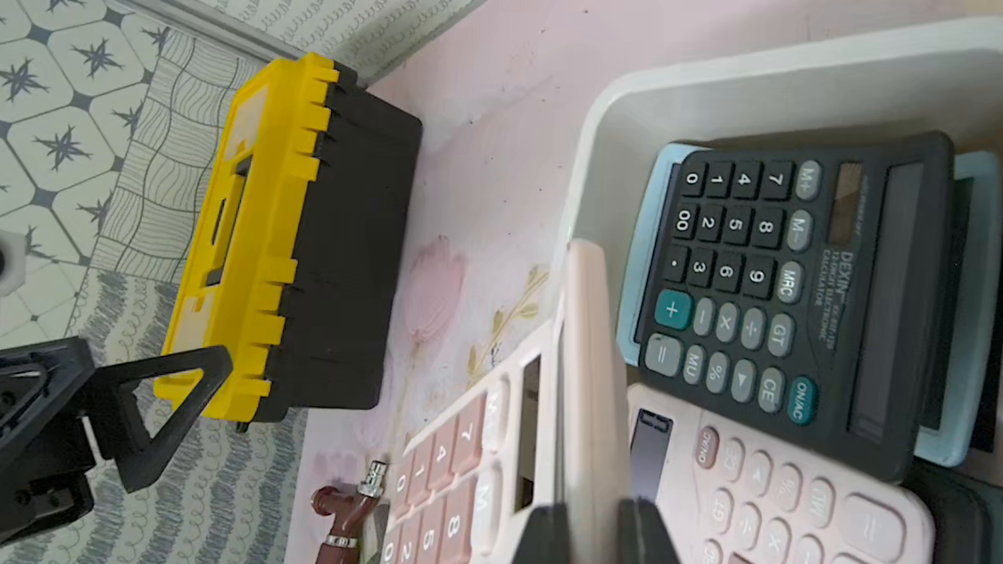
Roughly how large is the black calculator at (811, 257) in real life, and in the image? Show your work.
Real size: about 11.7 cm
Edges: (770, 433), (837, 148)
Size in the image = sqrt((837 - 770)^2 + (433 - 148)^2) = 293 px
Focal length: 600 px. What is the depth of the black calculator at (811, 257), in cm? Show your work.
Distance = focal length * real size / size in the image = 600 * 11.7 / 293 = 24.0 cm
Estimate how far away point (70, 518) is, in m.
0.302
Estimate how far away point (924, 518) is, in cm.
22.3
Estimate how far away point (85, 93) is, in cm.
70.9
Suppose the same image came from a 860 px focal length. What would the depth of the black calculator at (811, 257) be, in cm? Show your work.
Distance = focal length * real size / size in the image = 860 * 11.7 / 293 = 34.3 cm
